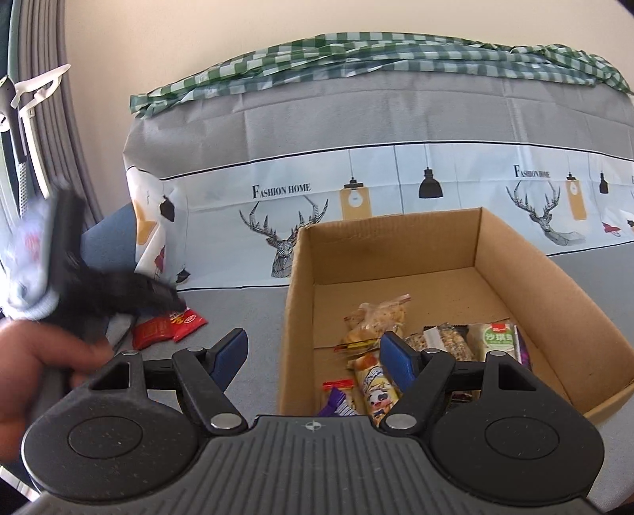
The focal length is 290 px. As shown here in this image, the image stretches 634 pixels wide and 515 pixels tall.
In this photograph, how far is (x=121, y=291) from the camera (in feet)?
0.621

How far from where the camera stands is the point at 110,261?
42.3 cm

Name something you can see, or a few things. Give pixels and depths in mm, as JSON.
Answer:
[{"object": "cardboard box", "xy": [515, 258], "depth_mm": 314}]

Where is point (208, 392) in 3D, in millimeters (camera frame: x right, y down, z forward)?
(-27, 33, 68)

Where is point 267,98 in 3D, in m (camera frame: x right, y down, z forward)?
(-0.103, -0.367, 0.573)

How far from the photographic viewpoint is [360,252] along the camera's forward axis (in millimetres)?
429

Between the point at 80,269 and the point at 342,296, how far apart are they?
0.341 meters

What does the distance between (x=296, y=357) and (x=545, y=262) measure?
282 mm

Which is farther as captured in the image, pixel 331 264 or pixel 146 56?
pixel 146 56

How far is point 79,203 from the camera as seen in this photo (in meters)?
0.171

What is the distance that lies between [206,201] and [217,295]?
0.811 ft

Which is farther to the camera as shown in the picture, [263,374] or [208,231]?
[208,231]

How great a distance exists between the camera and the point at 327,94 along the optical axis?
563 millimetres

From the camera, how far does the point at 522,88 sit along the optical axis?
1.675 feet

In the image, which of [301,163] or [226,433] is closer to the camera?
[226,433]

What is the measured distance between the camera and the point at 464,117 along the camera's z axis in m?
0.549

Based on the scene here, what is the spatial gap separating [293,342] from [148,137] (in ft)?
2.044

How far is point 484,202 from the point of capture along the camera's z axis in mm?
581
